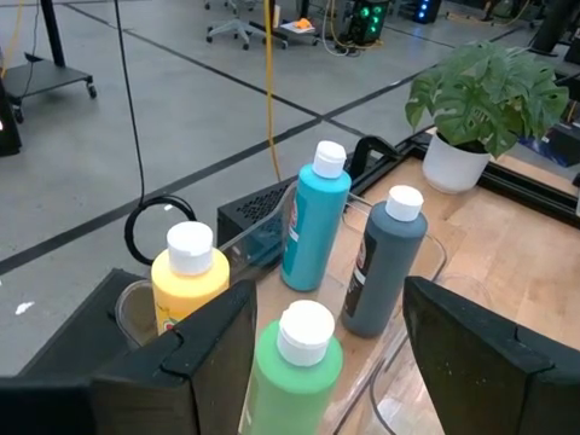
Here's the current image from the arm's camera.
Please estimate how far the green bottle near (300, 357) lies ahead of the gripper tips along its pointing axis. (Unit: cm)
about 6.5 centimeters

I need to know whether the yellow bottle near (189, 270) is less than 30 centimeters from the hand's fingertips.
yes

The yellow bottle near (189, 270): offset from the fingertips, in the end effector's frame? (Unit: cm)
7.1 centimeters to the left, 5.2 centimeters down, 11.3 centimeters forward

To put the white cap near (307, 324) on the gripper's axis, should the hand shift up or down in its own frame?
down

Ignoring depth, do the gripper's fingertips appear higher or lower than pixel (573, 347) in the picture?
higher

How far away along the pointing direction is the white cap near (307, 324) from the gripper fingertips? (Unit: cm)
about 6.9 centimeters

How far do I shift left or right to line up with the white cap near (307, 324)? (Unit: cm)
0.2 centimeters to the left

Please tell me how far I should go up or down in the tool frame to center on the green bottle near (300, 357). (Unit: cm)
7.6 centimeters down

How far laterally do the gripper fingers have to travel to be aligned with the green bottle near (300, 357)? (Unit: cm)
0.6 centimeters to the left

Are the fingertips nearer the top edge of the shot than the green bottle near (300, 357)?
yes

